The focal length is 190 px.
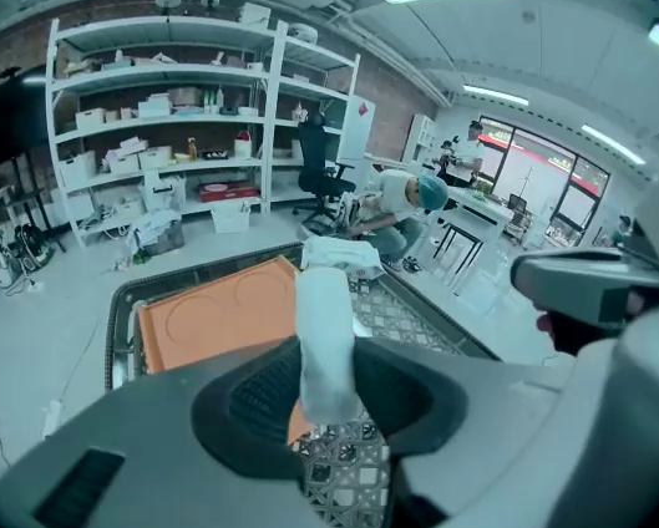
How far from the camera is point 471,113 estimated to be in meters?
3.205

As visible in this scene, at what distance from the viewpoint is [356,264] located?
0.425m

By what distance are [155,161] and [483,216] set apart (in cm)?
321.3

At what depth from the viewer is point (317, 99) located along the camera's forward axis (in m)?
2.064

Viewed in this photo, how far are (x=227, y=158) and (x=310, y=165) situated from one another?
869 mm

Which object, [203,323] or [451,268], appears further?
[451,268]

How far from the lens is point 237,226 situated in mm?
1647

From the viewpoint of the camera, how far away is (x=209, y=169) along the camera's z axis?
1860mm

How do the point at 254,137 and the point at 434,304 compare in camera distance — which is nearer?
the point at 434,304

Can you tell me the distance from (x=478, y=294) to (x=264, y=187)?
2.525 metres

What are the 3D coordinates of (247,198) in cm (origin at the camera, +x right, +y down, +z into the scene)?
(-90.4, -71.0, 187.5)

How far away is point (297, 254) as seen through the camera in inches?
19.36

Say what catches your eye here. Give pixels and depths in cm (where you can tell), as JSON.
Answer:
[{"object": "white packet", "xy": [324, 345]}, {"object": "orange box", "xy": [219, 316], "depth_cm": 23.3}]

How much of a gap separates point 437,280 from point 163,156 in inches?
109.08

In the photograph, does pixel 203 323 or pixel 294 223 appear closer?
pixel 203 323

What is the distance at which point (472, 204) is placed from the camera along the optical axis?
1219mm

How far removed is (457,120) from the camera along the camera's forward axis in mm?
3505

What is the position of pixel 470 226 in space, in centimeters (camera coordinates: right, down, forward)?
(119.7, -29.9, 136.8)
